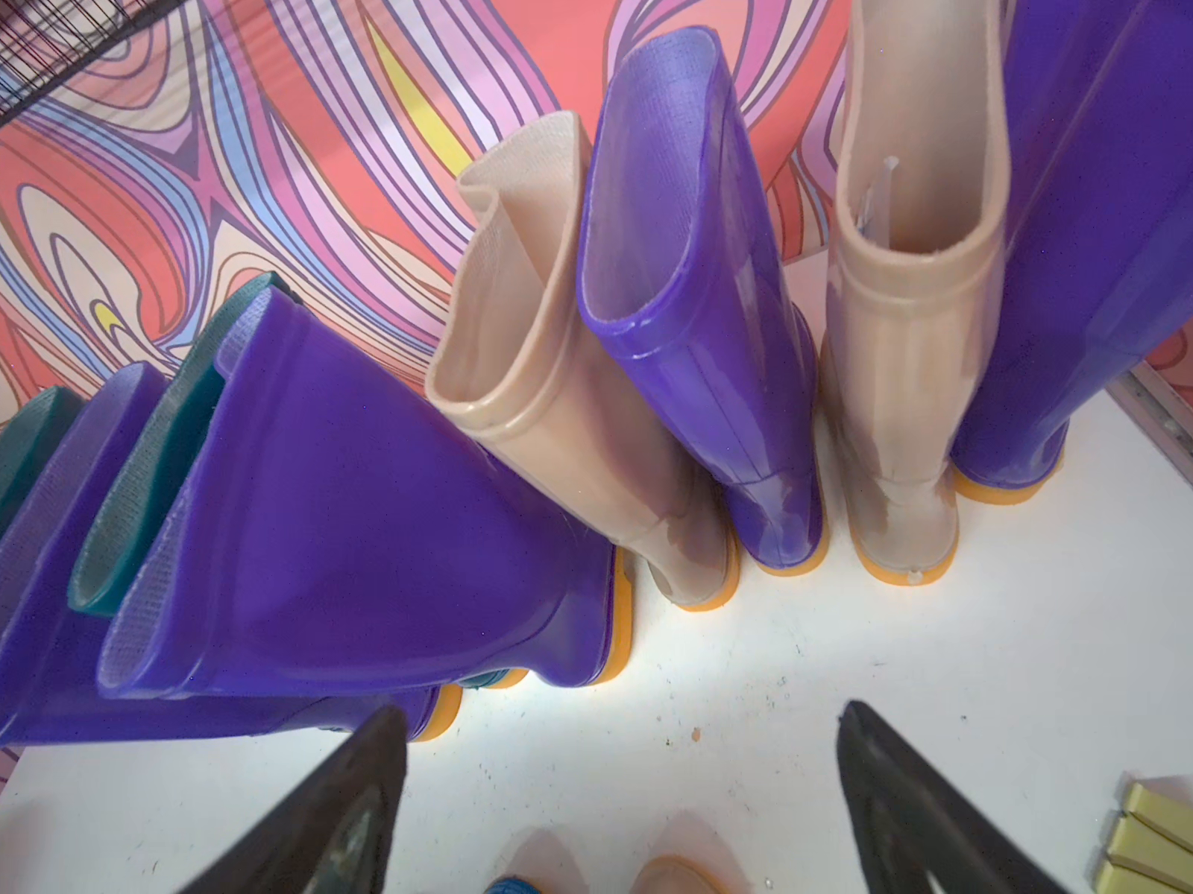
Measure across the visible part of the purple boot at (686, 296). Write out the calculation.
Physical span: about 28.0 cm
Edge pixels: (617, 71), (772, 571)
Apparent span = sqrt((772 - 617)^2 + (571 - 71)^2) = 523 px
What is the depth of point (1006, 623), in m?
0.295
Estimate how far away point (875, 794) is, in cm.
8.4
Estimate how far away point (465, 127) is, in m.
0.445
